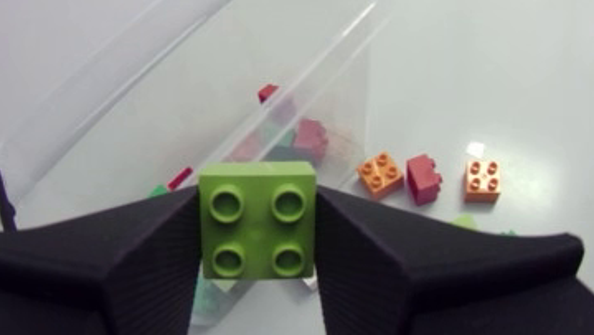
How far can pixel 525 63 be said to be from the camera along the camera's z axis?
365 mm

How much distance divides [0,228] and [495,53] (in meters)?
0.728

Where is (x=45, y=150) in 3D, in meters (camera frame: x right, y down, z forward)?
(-0.208, -0.005, 0.262)

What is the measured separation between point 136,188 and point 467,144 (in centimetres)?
32.5

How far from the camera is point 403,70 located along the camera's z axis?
16.01 inches

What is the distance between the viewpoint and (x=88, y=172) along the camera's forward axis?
299mm

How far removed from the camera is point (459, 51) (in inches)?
15.68

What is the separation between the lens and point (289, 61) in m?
0.358

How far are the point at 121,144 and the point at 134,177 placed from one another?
3.9 centimetres

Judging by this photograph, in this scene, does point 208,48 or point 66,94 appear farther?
point 208,48

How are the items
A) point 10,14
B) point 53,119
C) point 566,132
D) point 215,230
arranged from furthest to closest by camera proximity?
point 10,14
point 566,132
point 53,119
point 215,230

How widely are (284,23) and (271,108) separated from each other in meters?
0.166

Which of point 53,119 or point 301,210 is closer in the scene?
point 301,210

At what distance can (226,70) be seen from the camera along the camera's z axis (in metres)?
0.364

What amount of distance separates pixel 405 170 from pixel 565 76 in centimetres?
22.6

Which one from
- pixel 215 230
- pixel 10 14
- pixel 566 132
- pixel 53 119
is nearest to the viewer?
pixel 215 230

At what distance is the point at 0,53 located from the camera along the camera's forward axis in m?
0.352

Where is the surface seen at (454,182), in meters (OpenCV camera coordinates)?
(0.144, 0.018, 0.322)

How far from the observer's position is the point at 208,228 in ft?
0.318

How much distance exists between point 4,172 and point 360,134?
28.9 centimetres

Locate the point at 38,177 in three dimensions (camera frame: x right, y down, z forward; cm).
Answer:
(-21.5, 1.8, 26.2)

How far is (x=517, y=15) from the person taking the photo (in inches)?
15.94

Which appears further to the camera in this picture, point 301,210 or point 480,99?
point 480,99
